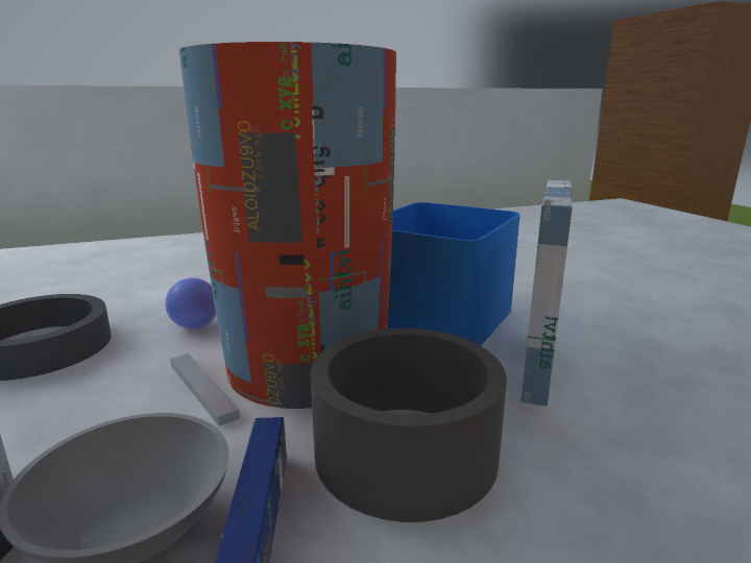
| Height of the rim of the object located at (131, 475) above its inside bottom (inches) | 1 |
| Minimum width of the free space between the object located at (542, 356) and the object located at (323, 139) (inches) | 3 |
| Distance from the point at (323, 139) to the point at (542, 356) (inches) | 7 |
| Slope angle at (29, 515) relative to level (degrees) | 57 |
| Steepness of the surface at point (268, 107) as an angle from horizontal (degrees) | 90 |
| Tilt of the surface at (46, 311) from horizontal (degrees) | 90 |
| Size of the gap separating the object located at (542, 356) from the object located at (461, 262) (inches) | 1 |
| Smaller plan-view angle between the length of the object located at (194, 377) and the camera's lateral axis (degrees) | 53 |
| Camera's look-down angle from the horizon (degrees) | 19 |
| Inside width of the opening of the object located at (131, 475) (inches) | 3 |
